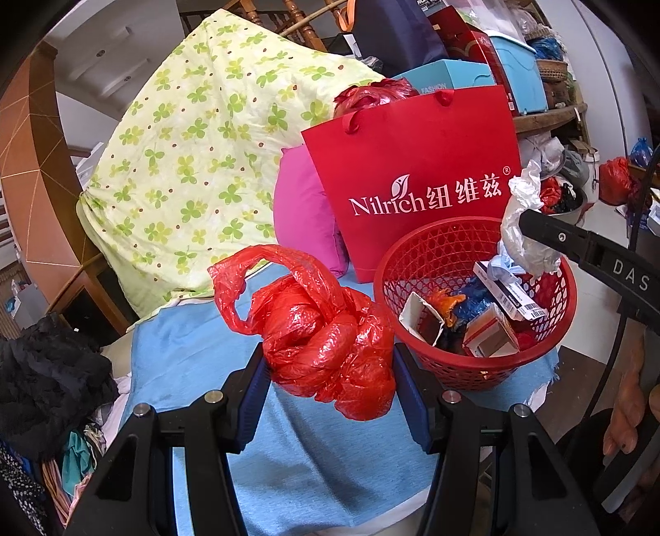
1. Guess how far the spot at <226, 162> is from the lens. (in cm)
101 centimetres
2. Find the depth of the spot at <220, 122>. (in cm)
94 centimetres
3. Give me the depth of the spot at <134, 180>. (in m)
0.88 metres
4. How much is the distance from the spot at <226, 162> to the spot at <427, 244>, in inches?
41 inches
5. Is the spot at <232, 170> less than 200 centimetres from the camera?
yes
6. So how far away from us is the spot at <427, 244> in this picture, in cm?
35 centimetres
